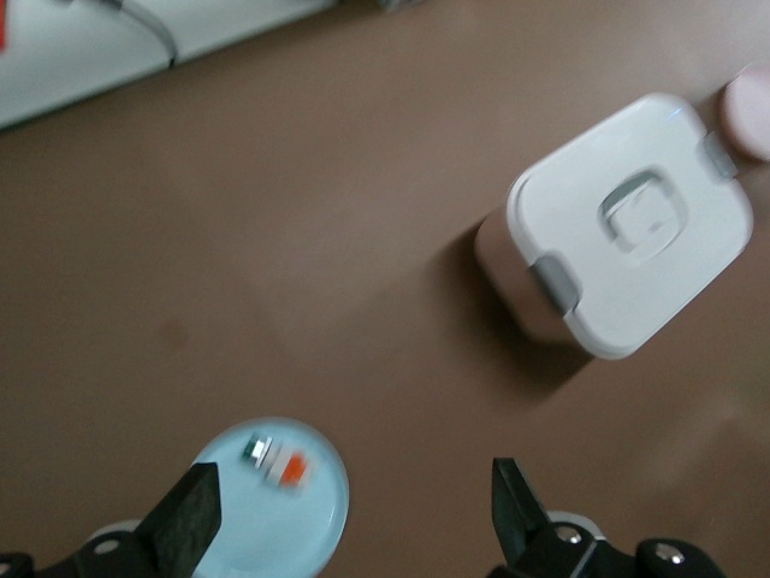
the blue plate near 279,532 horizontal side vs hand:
Left.
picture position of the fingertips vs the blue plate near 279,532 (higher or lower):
Higher.
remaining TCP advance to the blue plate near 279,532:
33 cm.
